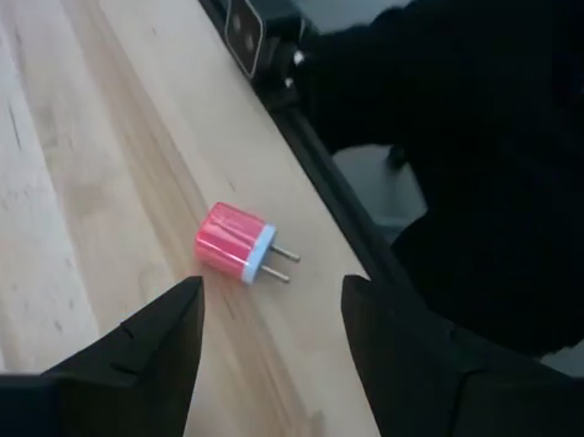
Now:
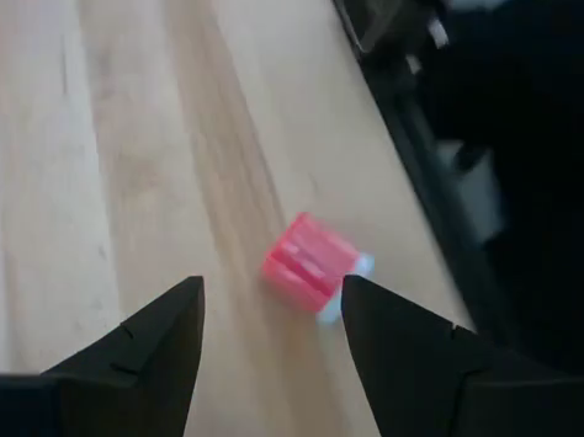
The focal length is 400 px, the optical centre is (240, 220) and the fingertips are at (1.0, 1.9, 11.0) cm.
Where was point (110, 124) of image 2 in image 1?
[60, 163]
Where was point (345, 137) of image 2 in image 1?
[250, 145]
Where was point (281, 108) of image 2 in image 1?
[196, 130]
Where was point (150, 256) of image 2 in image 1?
[109, 259]
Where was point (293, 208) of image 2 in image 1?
[213, 200]
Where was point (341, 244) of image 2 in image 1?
[251, 218]
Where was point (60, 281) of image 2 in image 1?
[38, 292]
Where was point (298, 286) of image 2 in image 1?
[222, 254]
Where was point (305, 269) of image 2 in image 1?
[226, 242]
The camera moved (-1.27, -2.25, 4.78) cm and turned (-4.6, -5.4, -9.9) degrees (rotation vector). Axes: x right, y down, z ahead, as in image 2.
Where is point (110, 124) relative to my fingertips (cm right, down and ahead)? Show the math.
Same point in image 1: (60, 163)
Lens distortion: small
With the camera's turn undone = (60, 163) rotated by (4.6, 5.4, 9.9) degrees = (116, 106)
Parallax in y = 106 - 124 = -18 px
Pixels from centre = 106 - 220 = -114 px
Depth = (focal length * move down - pixels from centre * move ahead) / parallax = (400 * (-2.25) - (-114) * 4.78) / (-18) = (-900 - (-544.92)) / (-18) = -355.08 / (-18) = 19.7 cm
Right of the camera = (x - centre x) * depth / focal length = (110 - 240) * 19.7 / 400 = -6.4 cm
Down from the camera = (y - centre y) * depth / focal length = (124 - 220) * 19.7 / 400 = -4.7 cm
Offset = (right, down, depth) - fingertips = (-6.4, -4.7, 19.7) - (1.0, 1.9, 11.0) = (-7.4, -6.6, 8.7) cm
If I closed now, would that point be between the fingertips? no
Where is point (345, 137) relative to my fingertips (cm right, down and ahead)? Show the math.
Same point in image 1: (250, 145)
Lens distortion: small
With the camera's turn undone = (250, 145) rotated by (4.6, 5.4, 9.9) degrees = (304, 117)
Parallax in x = 304 - 345 = -41 px
Pixels from centre = 304 - 240 = 64 px
Depth = (focal length * move right - pixels from centre * move ahead) / parallax = (400 * (-1.27) - 64 * 4.78) / (-41) = (-508 - 305.92) / (-41) = -813.92 / (-41) = 19.9 cm
Right of the camera = (x - centre x) * depth / focal length = (345 - 240) * 19.9 / 400 = 5.2 cm
Down from the camera = (y - centre y) * depth / focal length = (137 - 220) * 19.9 / 400 = -4.1 cm
Offset = (right, down, depth) - fingertips = (5.2, -4.1, 19.9) - (1.0, 1.9, 11.0) = (4.2, -6.0, 8.9) cm
If I closed now, would that point be between the fingertips? no
